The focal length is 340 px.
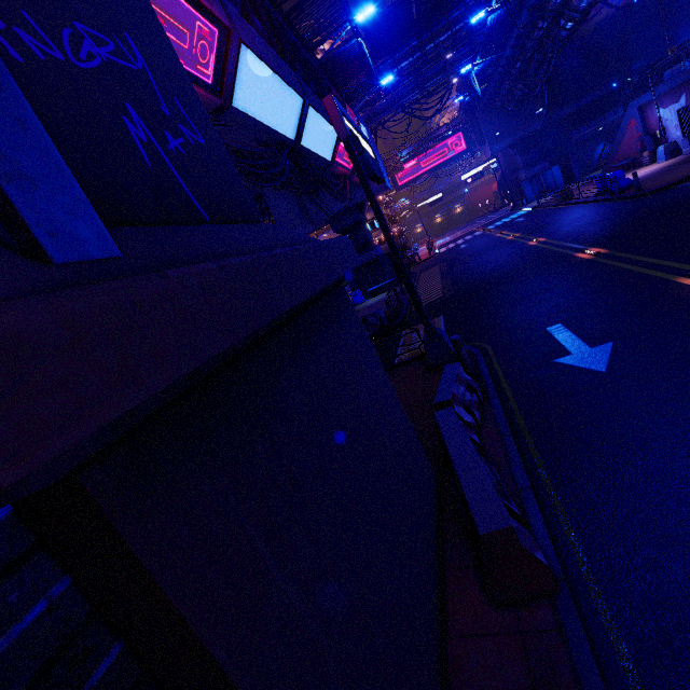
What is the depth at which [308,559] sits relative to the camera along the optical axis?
81.5 inches

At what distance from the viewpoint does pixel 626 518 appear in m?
3.78

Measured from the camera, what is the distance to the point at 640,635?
9.45 ft

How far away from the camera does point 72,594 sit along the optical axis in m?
1.34

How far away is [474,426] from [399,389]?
11.4 ft

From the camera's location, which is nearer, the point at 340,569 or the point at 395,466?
the point at 340,569

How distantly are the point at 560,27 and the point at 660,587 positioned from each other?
31158 millimetres

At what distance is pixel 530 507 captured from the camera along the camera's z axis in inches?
166

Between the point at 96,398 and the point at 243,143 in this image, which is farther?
the point at 243,143

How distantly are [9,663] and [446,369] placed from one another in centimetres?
652

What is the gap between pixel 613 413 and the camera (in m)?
5.25

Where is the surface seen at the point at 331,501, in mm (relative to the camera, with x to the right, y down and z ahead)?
(-98, 1142, 2512)

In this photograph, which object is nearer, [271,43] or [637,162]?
[271,43]

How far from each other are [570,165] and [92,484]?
52.0m

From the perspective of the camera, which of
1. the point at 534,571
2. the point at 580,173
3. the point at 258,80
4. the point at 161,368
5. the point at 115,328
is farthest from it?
the point at 580,173

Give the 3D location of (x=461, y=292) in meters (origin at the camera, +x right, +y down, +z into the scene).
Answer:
(5.74, -2.56, 16.92)

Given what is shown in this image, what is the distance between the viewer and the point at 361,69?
19.2 meters

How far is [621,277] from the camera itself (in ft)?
32.0

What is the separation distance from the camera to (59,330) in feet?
3.39

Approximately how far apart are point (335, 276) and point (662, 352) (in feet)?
20.3

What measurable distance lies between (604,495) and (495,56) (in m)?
34.2

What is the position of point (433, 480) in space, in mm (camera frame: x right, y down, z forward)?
(1329, 2022, 5156)

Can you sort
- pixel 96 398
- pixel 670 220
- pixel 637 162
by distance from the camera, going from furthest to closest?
pixel 637 162
pixel 670 220
pixel 96 398
